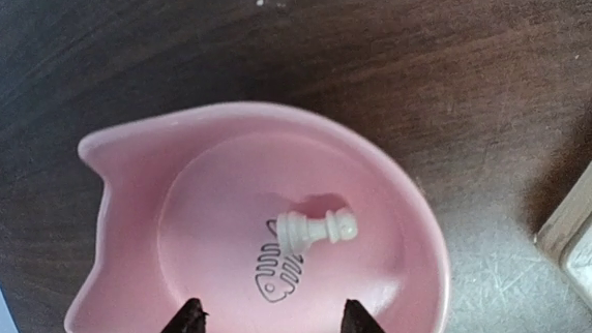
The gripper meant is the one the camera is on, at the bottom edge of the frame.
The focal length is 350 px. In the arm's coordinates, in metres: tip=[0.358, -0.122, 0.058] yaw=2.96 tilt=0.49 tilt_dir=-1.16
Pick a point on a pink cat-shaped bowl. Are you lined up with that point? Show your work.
Pink cat-shaped bowl: at (126, 220)
Where the gripper would land: (301, 268)
Gap right in the image ~ -0.066 m
Gap up in the image ~ 0.019 m
Image right, in the arm's axes = (cos(yaw), sin(yaw)) = (cos(2.96), sin(2.96)) = (-0.984, 0.181)
Image up, in the arm's axes = (-sin(yaw), cos(yaw)) = (-0.181, -0.984)
Move = gap right * image right + gap up * image up = -0.066 * (-0.984, 0.181) + 0.019 * (-0.181, -0.984) = (0.062, -0.031) m
New position = tip + move = (0.358, -0.122) + (0.062, -0.031) = (0.420, -0.153) m
Length of the move = sqrt(0.062**2 + (-0.031)**2) = 0.069 m
Lined up (within 0.02 m)? 0.069 >= 0.02, so no
